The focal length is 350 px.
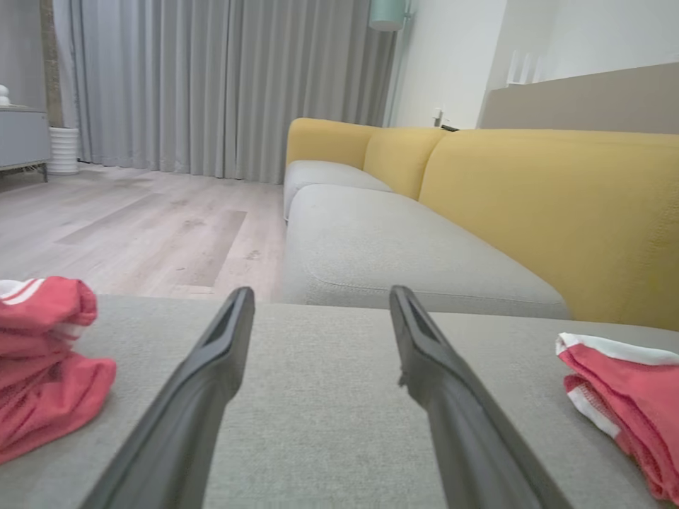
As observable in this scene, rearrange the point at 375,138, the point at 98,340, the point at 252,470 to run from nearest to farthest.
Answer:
the point at 252,470
the point at 98,340
the point at 375,138

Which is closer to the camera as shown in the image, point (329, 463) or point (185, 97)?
point (329, 463)

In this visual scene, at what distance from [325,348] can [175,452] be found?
0.929 feet

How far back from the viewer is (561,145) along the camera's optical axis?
0.907 metres

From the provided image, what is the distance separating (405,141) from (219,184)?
1901 millimetres

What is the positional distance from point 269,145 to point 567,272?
3217 mm

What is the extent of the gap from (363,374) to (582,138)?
0.893 metres

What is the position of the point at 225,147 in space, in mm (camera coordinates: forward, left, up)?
(3468, 1154, 1083)

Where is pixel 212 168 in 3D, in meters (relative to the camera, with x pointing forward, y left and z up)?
(3.502, 1.300, 0.881)

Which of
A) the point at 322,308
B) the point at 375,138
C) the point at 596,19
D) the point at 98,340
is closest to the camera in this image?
the point at 98,340

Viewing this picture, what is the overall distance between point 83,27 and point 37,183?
5.592ft

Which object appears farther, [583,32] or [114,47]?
[114,47]

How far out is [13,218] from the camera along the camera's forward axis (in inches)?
62.43

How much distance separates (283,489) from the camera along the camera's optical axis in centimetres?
19.2

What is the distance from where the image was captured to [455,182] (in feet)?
4.499

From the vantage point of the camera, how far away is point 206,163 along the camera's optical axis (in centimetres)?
348.0

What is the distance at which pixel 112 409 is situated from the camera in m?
0.225

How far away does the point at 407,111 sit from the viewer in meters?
2.898

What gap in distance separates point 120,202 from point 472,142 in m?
2.051

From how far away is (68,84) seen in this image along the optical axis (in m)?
2.984

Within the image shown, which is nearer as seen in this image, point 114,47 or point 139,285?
point 139,285

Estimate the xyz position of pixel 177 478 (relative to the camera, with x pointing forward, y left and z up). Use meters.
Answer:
(0.053, 0.027, -0.037)

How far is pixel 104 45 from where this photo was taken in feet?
9.956
